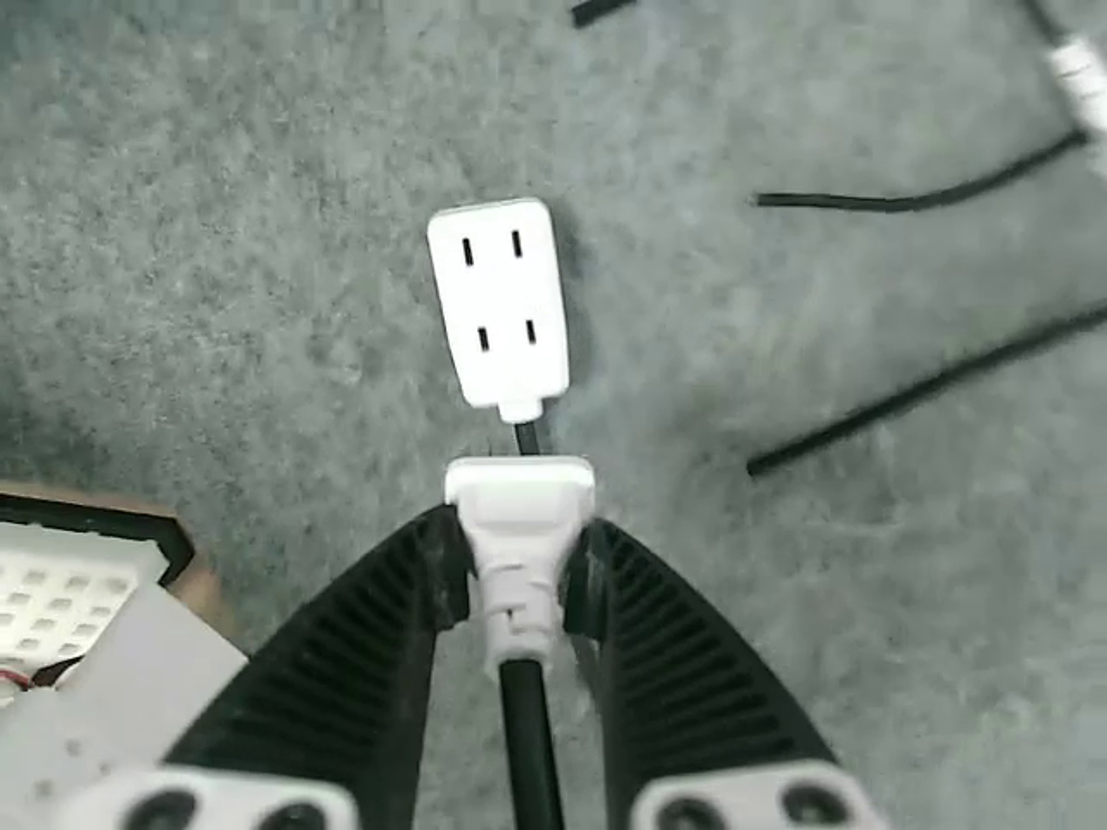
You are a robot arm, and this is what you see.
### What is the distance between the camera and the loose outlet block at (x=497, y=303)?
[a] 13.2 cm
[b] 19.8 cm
[b] 19.8 cm

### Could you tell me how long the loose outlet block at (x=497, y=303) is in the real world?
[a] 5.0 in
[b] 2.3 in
[b] 2.3 in

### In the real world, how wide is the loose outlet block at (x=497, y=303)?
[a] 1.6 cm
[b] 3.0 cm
[b] 3.0 cm

